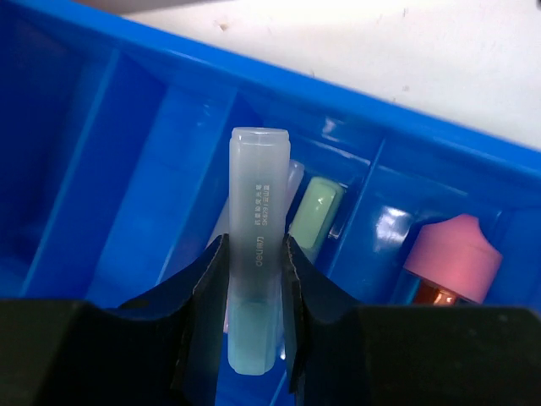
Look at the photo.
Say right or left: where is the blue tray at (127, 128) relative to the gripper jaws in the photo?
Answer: left
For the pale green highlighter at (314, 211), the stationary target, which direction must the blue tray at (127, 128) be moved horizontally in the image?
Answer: right
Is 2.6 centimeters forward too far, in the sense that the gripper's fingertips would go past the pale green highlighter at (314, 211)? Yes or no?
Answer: no
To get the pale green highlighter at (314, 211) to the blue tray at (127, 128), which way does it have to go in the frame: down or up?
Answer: up
